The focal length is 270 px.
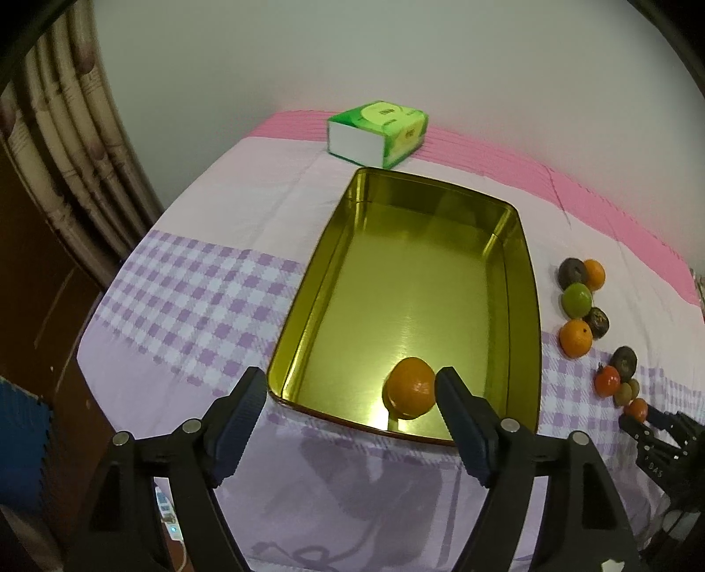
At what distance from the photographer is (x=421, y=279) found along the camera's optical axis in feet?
0.80

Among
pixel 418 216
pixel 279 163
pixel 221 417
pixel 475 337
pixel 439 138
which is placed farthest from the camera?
pixel 439 138

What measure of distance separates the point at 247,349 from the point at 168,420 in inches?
3.76

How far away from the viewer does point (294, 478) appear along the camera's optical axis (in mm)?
157

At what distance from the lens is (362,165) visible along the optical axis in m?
0.34

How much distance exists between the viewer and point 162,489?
0.14m

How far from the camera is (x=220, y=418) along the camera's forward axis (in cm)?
7.3

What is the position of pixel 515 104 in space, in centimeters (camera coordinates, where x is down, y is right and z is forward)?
(-35.0, 29.7, 32.8)

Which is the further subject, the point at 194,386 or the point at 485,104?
the point at 485,104

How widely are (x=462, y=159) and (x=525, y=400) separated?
1.232ft

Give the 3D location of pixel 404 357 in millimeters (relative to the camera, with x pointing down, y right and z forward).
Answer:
(46, 42, 206)

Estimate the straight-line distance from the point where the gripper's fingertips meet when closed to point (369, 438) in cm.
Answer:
7.9

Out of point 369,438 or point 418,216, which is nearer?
point 369,438

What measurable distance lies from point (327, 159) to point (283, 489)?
15.35 inches

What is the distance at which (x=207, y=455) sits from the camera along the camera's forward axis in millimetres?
62

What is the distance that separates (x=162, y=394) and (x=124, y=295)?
0.454 ft

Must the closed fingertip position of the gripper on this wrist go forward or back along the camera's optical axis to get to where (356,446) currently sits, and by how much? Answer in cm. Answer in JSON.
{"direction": "forward", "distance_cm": 4.1}

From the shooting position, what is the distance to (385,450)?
0.17 meters

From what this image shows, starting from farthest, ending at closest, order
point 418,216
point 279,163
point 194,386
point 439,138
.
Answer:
point 439,138, point 279,163, point 418,216, point 194,386

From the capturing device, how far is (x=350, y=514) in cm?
14.4

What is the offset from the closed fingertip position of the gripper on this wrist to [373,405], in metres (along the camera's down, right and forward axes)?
(0.043, 0.016, 0.056)

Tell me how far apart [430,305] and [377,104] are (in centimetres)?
32.9

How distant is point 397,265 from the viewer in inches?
9.90

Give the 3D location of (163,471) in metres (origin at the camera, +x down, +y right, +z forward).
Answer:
(0.052, -0.056, 0.054)

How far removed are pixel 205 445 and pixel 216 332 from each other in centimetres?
16.5

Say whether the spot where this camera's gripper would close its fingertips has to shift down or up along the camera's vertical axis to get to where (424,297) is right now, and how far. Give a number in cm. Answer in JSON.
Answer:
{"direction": "up", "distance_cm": 3.5}

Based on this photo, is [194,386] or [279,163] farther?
[279,163]
